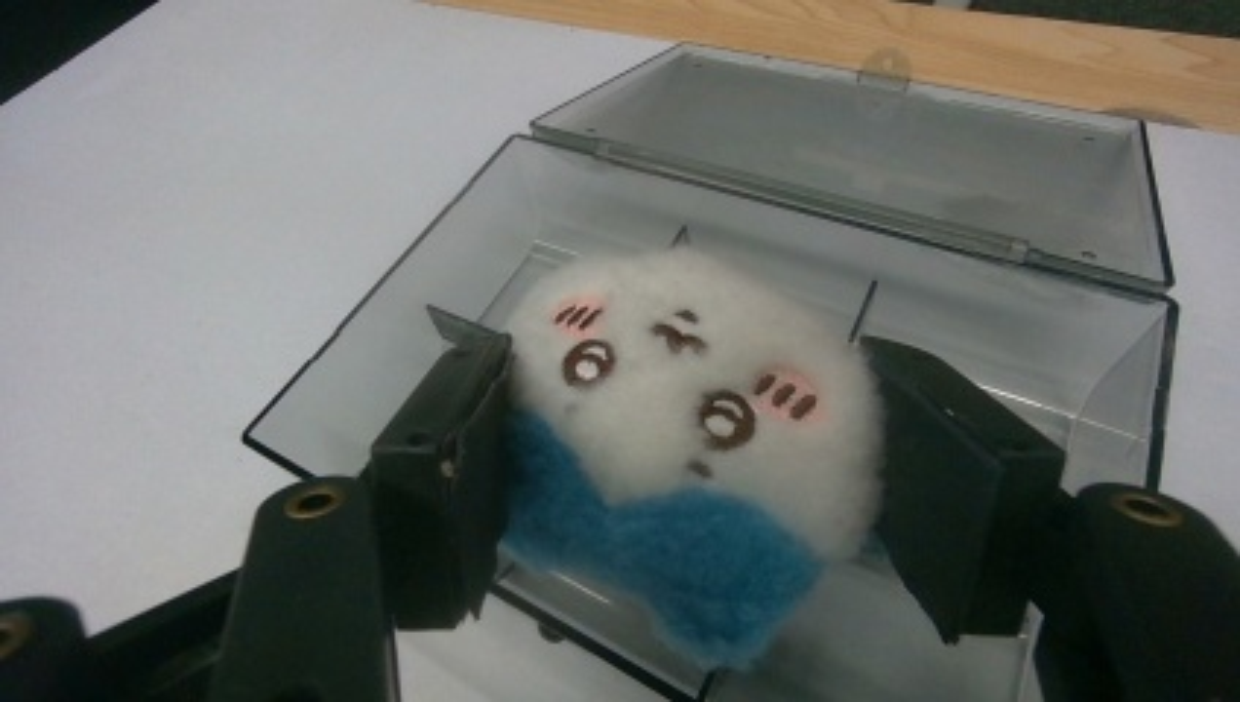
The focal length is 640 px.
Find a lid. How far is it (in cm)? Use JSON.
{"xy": [1004, 179], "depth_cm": 22.5}
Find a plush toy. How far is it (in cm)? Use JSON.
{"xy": [694, 431], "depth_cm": 7.2}
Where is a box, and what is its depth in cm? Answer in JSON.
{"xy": [837, 212], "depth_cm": 17.3}
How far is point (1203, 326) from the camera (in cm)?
18.5
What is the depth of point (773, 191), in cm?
17.9
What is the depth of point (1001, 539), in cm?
6.6
